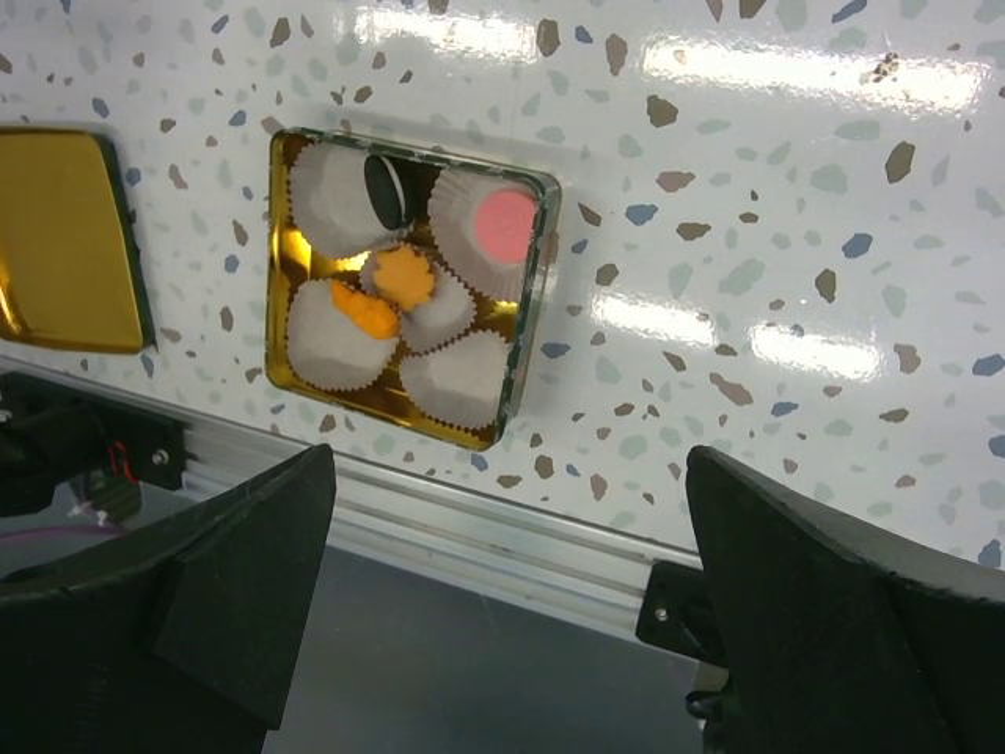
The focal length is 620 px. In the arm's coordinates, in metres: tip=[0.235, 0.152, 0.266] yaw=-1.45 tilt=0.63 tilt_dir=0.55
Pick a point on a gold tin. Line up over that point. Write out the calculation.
Gold tin: at (294, 266)
Going straight down, the gripper lands at: (634, 292)
Error right in the image ≈ -0.225 m
Error up in the image ≈ 0.012 m
Image right, in the arm's axes = (cos(yaw), sin(yaw)) = (cos(-1.45), sin(-1.45)) = (0.121, -0.993)
Image up, in the arm's axes = (-sin(yaw), cos(yaw)) = (0.993, 0.121)
Move = error right · image right + error up · image up = -0.225 · (0.121, -0.993) + 0.012 · (0.993, 0.121) = (-0.015, 0.225) m
New position = tip + move = (0.235, 0.152) + (-0.015, 0.225) = (0.220, 0.377) m
Distance to move = √((-0.015)² + 0.225²) = 0.225 m
Already lined up (within 0.02 m)? 0.225 ≥ 0.02, so no
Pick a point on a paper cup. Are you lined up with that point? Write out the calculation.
Paper cup: at (333, 354)
Going straight down, the gripper lands at: (634, 292)
Error right in the image ≈ -0.215 m
Error up in the image ≈ -0.053 m
Image right, in the arm's axes = (cos(yaw), sin(yaw)) = (cos(-1.45), sin(-1.45)) = (0.121, -0.993)
Image up, in the arm's axes = (-sin(yaw), cos(yaw)) = (0.993, 0.121)
Move = error right · image right + error up · image up = -0.215 · (0.121, -0.993) + (-0.053) · (0.993, 0.121) = (-0.079, 0.207) m
New position = tip + move = (0.235, 0.152) + (-0.079, 0.207) = (0.156, 0.359) m
Distance to move = √((-0.079)² + 0.207²) = 0.222 m
Lined up (within 0.02 m)? 0.222 ≥ 0.02, so no
